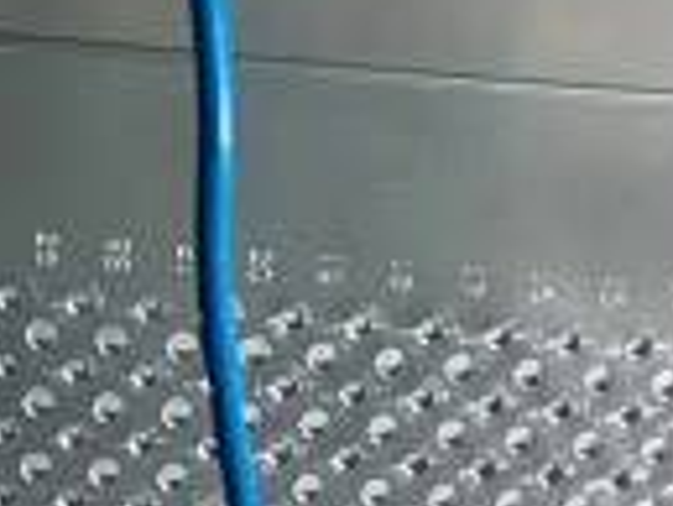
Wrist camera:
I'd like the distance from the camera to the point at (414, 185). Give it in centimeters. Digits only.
43.8
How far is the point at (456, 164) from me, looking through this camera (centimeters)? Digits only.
43.7
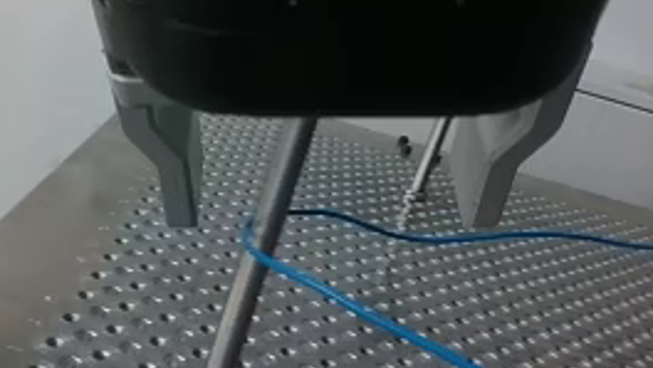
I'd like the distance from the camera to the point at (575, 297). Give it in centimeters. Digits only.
52.4
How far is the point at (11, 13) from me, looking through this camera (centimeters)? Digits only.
116.5
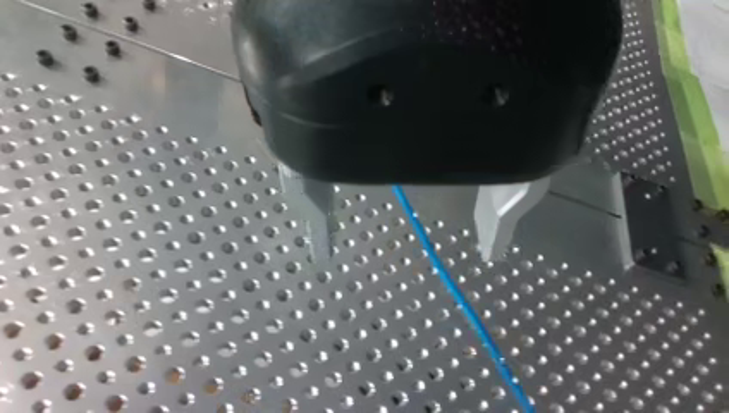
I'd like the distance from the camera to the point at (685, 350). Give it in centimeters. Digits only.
37.8
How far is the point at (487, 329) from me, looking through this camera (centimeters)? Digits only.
33.7
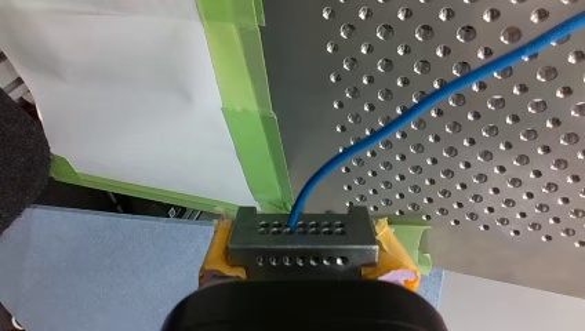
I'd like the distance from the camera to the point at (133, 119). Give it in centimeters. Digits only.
37.0
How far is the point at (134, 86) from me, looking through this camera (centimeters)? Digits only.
33.7
